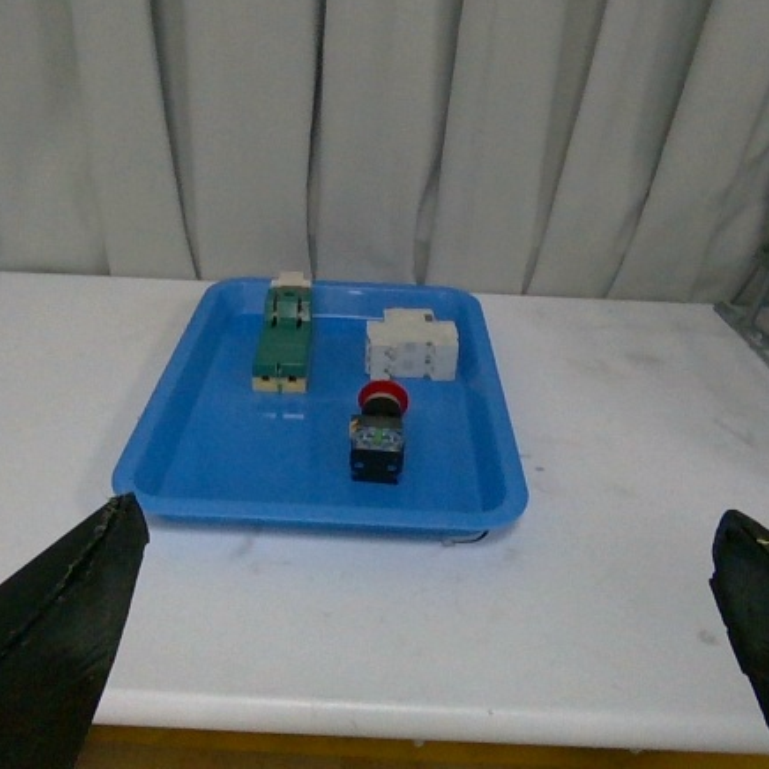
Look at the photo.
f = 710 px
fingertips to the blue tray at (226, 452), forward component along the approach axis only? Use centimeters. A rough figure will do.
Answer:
33
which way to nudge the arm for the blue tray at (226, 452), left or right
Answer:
left
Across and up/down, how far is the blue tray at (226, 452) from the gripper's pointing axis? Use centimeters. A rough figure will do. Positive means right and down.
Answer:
-10, 25
